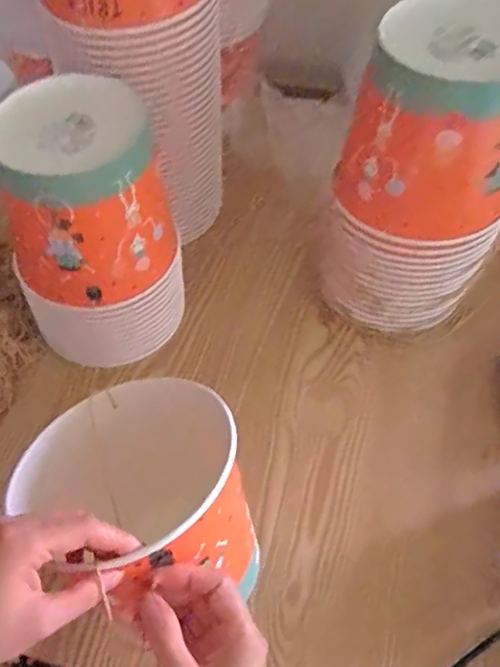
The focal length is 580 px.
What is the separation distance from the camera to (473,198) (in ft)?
1.735

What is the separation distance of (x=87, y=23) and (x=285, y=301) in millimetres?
311

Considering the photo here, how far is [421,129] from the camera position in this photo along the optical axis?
48.7cm

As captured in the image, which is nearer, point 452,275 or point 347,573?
point 347,573

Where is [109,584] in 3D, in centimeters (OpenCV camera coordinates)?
(-8.0, 14.3, 30.7)

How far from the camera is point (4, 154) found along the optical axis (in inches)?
18.57

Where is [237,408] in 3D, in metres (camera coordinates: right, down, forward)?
(-0.014, 0.075, 0.561)

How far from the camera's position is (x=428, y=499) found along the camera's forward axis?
1.709 feet

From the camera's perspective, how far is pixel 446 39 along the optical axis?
0.503 metres

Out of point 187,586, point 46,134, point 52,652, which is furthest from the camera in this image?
point 46,134

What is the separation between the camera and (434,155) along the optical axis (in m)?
0.497

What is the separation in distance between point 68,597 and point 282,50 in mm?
711

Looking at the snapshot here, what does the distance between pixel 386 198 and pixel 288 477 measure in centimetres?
25.5

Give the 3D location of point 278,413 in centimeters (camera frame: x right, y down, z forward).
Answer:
(2.6, 8.0, 56.5)

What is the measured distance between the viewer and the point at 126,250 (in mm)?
503

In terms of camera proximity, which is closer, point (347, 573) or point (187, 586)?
point (187, 586)

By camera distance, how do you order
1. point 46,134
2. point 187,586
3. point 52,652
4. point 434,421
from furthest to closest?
point 434,421
point 46,134
point 52,652
point 187,586

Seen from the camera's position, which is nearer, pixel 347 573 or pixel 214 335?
pixel 347 573

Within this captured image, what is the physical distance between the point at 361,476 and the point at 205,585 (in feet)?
0.819

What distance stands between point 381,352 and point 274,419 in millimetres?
137

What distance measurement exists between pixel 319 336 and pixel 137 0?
1.105ft

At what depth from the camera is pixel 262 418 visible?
21.98 inches

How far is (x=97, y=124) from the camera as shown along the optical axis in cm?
48.2
